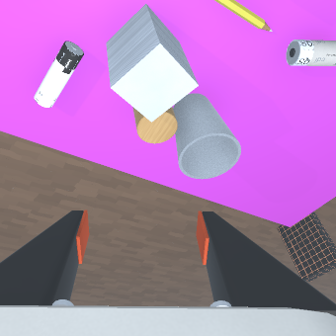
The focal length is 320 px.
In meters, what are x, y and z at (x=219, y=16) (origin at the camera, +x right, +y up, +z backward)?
(0.050, 0.148, -0.318)

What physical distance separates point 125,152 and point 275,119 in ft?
0.66

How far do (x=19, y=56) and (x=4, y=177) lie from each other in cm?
122.9

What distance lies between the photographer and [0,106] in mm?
342

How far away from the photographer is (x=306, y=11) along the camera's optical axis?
1.089 feet

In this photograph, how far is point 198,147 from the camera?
0.38 metres

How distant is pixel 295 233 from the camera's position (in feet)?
6.54

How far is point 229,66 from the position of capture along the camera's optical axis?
36.1cm

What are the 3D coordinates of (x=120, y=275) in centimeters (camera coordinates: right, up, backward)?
(-33.0, -74.4, -223.2)

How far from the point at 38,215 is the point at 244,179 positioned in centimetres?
136.4

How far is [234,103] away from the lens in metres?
0.40

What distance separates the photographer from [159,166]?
45.7 centimetres

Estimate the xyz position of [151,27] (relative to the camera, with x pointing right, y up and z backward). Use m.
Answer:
(-0.014, 0.115, -0.263)

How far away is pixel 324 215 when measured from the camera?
6.862ft

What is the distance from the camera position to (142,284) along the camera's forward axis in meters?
2.39
